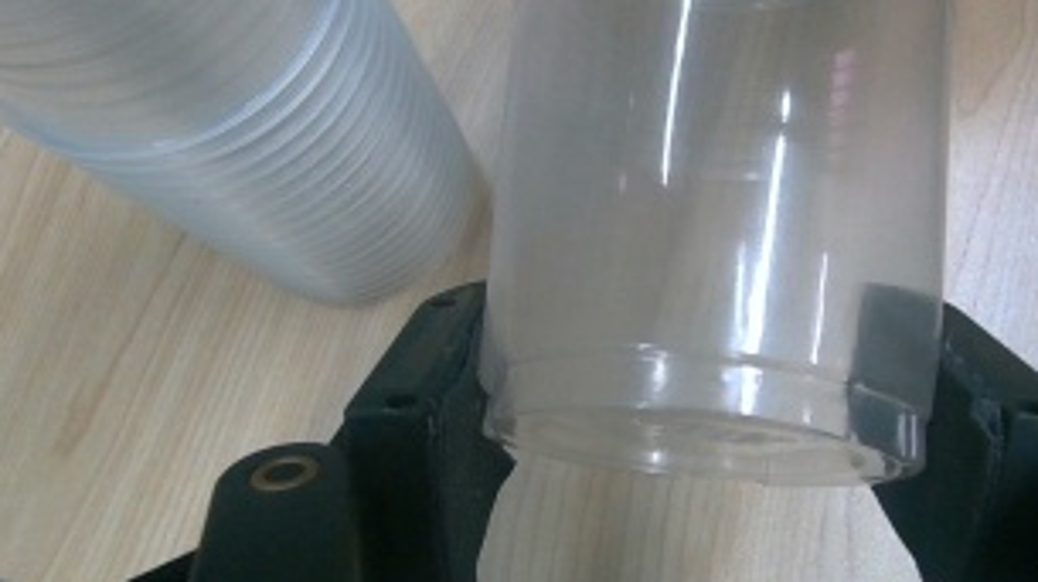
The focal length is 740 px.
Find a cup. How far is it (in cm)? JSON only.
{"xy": [716, 280], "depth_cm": 7.5}
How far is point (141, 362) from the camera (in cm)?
21.2
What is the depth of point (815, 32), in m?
0.076
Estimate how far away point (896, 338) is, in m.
0.080
